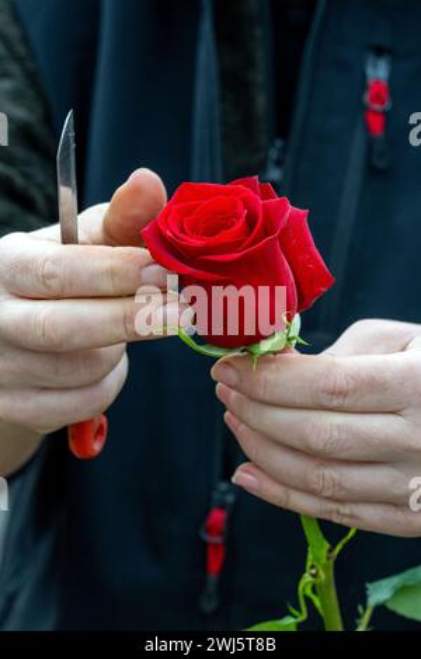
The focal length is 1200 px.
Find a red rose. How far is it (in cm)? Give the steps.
Location: (239, 250)
Edges: (163, 209), (320, 293)
Span in pixels = √((320 − 163)² + (293 − 209)²) = 178 px
Actual span ≈ 6.3 cm
Distance from the camera = focal length × actual span / span in pixels = 1200 × 6.3 / 178 = 42.5 cm
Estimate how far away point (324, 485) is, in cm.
50.4
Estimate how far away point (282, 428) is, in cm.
49.3
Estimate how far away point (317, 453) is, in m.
0.494
